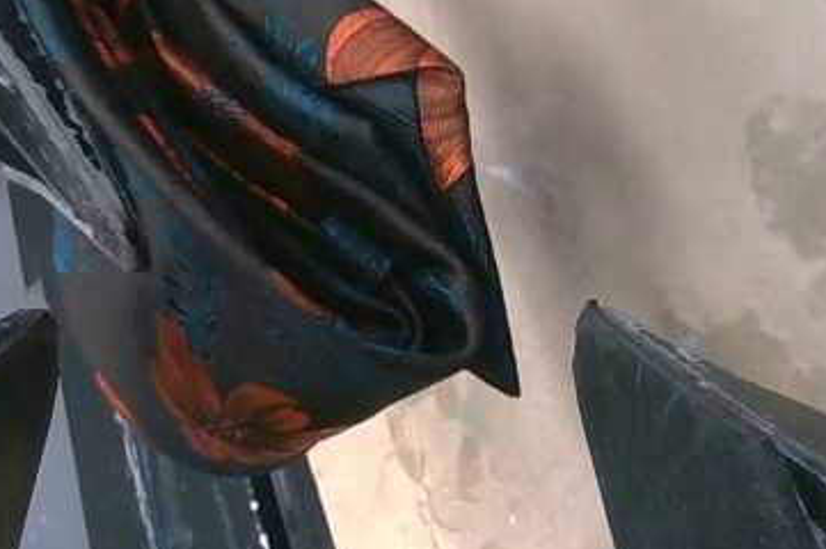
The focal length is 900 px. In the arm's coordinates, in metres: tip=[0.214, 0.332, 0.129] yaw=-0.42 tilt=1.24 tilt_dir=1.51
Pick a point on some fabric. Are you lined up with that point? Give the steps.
Fabric: pixel (284, 129)
Where the gripper would land if lowered straight down: (311, 321)
Gap right in the picture: about 0.011 m (as if seen from straight overhead; perspective puts the point's pixel left of the landing spot)
Gap up in the picture: about 0.027 m
Picture right, in the arm's axes = (cos(yaw), sin(yaw)) = (cos(-0.42), sin(-0.42)) = (0.913, -0.408)
Picture up, in the arm's axes = (-sin(yaw), cos(yaw)) = (0.408, 0.913)
Move = gap right * picture right + gap up * picture up = 0.011 * (0.913, -0.408) + 0.027 * (0.408, 0.913) = (0.021, 0.020) m
Target = tip + move = (0.214, 0.332) + (0.021, 0.020) = (0.235, 0.352) m
Distance to move = sqrt(0.021^2 + 0.020^2) = 0.029 m
Lined up (within 0.02 m)? 0.029 >= 0.02, so no
